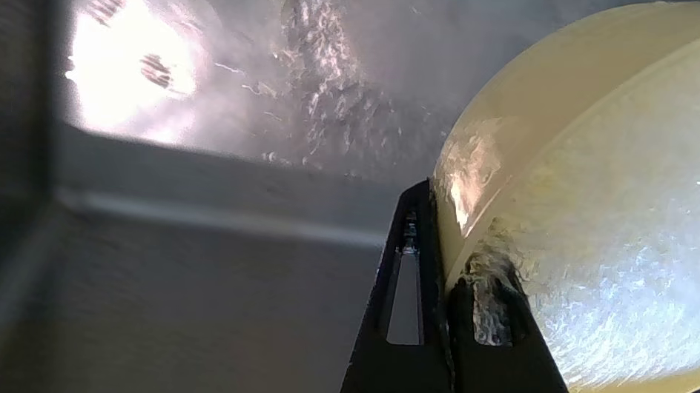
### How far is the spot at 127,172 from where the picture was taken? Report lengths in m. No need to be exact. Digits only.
0.31

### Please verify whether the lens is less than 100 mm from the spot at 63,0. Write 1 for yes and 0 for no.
0

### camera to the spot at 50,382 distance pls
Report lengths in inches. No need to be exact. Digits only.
8

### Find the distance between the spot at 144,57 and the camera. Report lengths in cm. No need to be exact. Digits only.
28

